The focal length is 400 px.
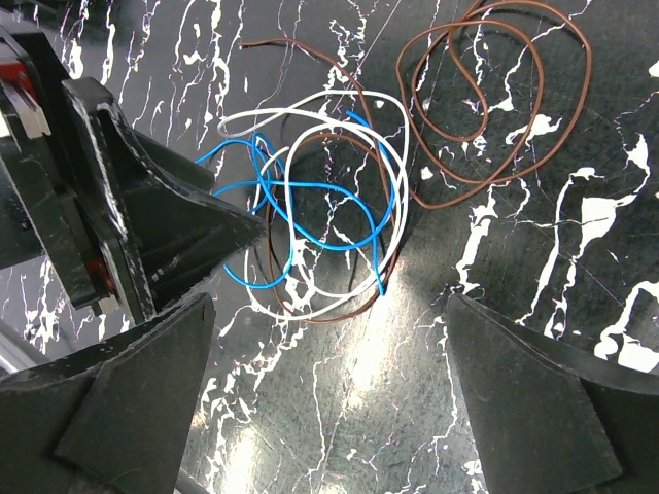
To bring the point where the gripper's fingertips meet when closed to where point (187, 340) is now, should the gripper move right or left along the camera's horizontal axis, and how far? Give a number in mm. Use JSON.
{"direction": "left", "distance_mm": 42}

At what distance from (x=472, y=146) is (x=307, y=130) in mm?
92

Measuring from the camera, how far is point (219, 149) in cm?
28.5

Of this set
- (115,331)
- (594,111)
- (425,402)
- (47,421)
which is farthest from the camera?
(115,331)

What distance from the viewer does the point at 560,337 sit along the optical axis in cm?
18.1

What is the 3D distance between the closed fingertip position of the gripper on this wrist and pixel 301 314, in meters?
0.106

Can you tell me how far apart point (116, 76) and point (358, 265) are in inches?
11.02

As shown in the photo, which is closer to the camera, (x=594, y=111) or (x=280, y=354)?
(x=594, y=111)

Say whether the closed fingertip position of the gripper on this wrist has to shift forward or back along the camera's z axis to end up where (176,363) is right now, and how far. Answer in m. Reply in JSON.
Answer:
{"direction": "back", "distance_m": 0.037}

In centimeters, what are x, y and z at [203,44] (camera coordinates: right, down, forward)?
(-9.5, -15.1, 29.2)

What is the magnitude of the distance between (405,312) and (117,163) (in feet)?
0.499

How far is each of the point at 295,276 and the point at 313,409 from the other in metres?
0.083

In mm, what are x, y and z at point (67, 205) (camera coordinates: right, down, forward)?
(-102, -18, 152)

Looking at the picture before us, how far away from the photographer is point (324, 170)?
24.2 cm

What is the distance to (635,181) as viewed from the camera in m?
0.167

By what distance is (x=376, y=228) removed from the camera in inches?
8.30

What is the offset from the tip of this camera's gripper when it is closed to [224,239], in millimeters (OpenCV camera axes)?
(-53, -26, 55)

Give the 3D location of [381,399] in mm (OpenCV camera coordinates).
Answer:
(27, 83, 226)

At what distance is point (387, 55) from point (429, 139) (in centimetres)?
5.5

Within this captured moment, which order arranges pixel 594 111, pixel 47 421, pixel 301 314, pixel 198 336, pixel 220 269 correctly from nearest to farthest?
pixel 47 421
pixel 198 336
pixel 594 111
pixel 301 314
pixel 220 269

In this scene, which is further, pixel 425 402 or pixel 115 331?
pixel 115 331

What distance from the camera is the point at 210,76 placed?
0.288m

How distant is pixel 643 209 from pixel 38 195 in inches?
9.08

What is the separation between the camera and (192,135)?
29.9 cm

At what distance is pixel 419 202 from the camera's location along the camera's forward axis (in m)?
0.212

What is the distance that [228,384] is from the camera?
0.284 meters

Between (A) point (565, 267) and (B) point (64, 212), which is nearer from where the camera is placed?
(B) point (64, 212)
